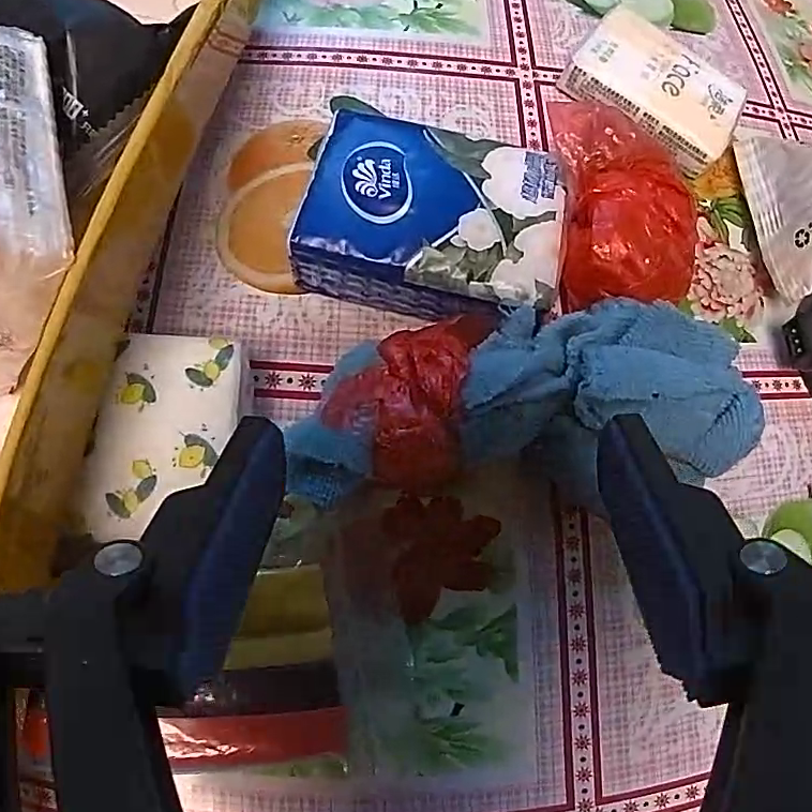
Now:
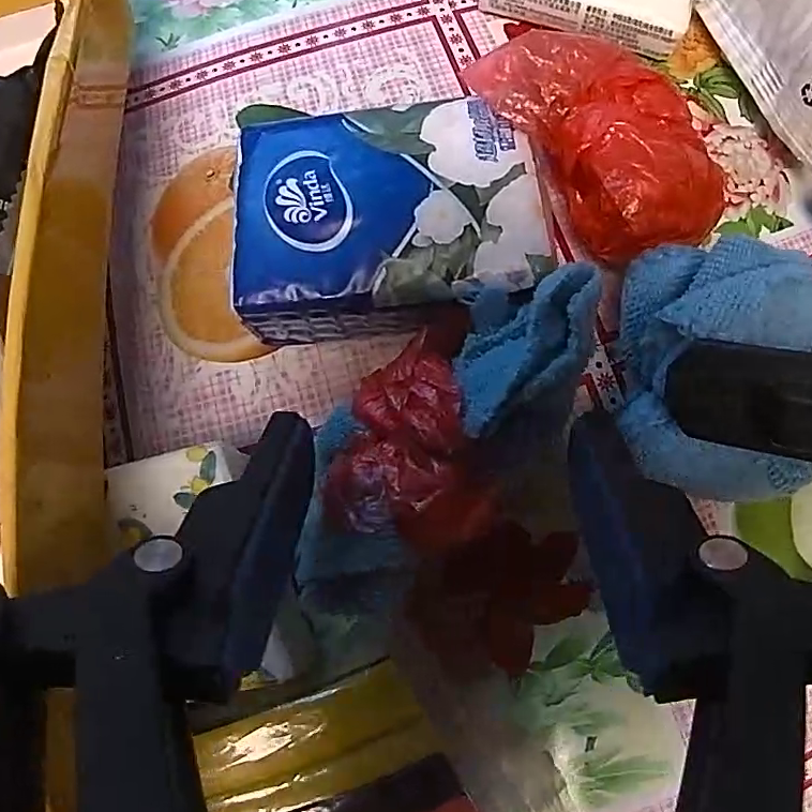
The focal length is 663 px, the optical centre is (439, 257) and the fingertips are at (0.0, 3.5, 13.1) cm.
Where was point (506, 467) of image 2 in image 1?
[475, 446]
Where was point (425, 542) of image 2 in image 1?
[395, 472]
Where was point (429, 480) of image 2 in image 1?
[409, 418]
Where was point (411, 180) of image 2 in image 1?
[465, 193]
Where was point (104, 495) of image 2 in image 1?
[119, 352]
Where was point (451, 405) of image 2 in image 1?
[459, 376]
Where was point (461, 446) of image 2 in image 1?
[454, 410]
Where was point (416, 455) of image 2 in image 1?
[414, 400]
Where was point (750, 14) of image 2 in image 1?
[775, 161]
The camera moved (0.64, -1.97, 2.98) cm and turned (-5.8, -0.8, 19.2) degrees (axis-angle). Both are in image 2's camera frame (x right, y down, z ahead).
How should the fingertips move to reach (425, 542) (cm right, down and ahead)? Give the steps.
Same point in image 1: (395, 472)
Lens distortion: large, but it mostly cancels out here
Without the rotation = (395, 472) rotated by (5.8, 0.8, -19.2) degrees = (465, 402)
Disparity in y = 402 - 542 = -140 px
Pixels from centre = 402 - 257 = 145 px
Depth = (focal length * move down - pixels from centre * move ahead) / disparity = (663 * (-1.97) - 145 * 2.98) / (-140) = (-1306.11 - 432.1) / (-140) = -1738.21 / (-140) = 12.4 cm
Right of the camera ≈ -0.3 cm
Down from the camera ≈ 5.7 cm
Offset = (right, down, depth) - fingertips = (-0.3, 5.7, 12.4) - (0.0, 3.5, 13.1) = (-0.3, 2.2, -0.7) cm
Between the fingers? no
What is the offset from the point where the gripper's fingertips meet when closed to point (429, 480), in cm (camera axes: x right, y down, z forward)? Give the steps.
Same point in image 1: (409, 418)
Lens distortion: small
Without the rotation = (409, 418) rotated by (5.8, 0.8, -19.2) degrees = (461, 349)
Disparity in y = 349 - 480 = -131 px
Pixels from centre = 349 - 257 = 92 px
Depth = (focal length * move down - pixels from centre * move ahead) / disparity = (663 * (-1.97) - 92 * 2.98) / (-131) = (-1306.11 - 274.16) / (-131) = -1580.27 / (-131) = 12.1 cm
Right of the camera = (x - centre x) * depth / focal length = (429 - 439) * 12.1 / 663 = -0.2 cm
Down from the camera = (y - centre y) * depth / focal length = (480 - 257) * 12.1 / 663 = 4.1 cm
Offset = (right, down, depth) - fingertips = (-0.2, 4.1, 12.1) - (0.0, 3.5, 13.1) = (-0.2, 0.6, -1.0) cm
Between the fingers? yes
